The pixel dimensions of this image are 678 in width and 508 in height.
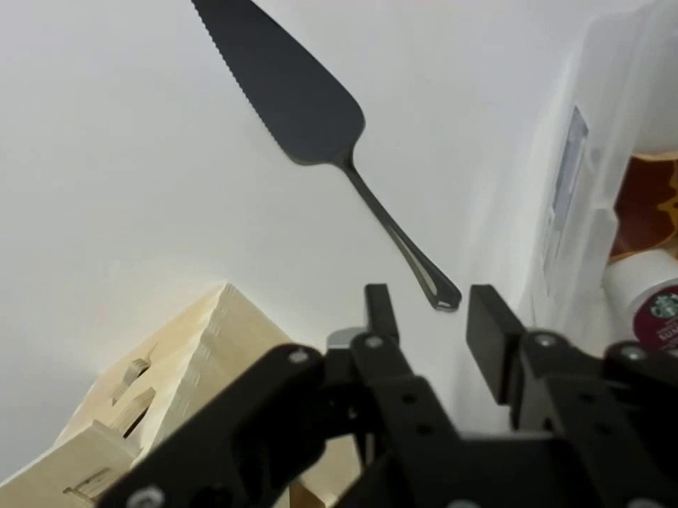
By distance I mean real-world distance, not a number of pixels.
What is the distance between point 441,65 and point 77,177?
8.61 inches

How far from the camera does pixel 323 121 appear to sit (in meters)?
0.276

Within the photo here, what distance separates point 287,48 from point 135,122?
3.79 inches

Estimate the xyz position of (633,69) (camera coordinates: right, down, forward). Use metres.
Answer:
(0.140, -0.088, 0.248)

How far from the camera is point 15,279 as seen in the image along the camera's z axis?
355 mm

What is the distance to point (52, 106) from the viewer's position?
288mm

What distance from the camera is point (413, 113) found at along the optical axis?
0.887 ft

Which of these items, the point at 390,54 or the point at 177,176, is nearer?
the point at 390,54

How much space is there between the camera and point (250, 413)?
0.099 meters

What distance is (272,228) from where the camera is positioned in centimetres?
31.3

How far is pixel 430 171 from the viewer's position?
0.286 meters

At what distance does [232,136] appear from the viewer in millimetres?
286

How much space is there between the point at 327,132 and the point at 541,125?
11.1 centimetres

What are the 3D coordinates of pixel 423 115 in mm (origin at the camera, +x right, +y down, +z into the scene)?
(44, -72, 270)

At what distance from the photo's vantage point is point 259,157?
290 mm

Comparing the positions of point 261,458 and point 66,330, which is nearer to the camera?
point 261,458

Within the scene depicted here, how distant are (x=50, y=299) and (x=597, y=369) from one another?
0.356 meters

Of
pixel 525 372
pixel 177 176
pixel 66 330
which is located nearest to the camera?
pixel 525 372

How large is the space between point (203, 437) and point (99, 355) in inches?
13.22

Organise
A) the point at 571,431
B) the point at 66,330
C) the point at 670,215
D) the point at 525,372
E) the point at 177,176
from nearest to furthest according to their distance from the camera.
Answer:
the point at 571,431
the point at 525,372
the point at 670,215
the point at 177,176
the point at 66,330

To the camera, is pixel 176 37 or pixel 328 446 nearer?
pixel 176 37

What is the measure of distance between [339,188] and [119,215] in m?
0.139

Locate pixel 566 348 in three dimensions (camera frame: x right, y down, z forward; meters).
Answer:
(0.054, 0.023, 0.124)
